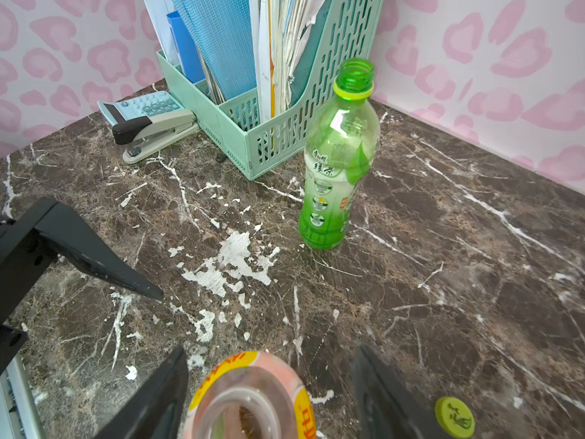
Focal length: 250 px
Does the green bottle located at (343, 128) lie left or right of the jaws?
Right.
Is the gripper more to the left than the yellow-green cap located at (453, 413) is? Write 1 for yes and 0 for no.
1
If the hand keeps moving straight where it points, how far until the fingertips are level with the green bottle (m)?
0.153 meters.
Estimate the camera's range to the yellow-green cap located at (453, 413). [m]
0.238 meters.
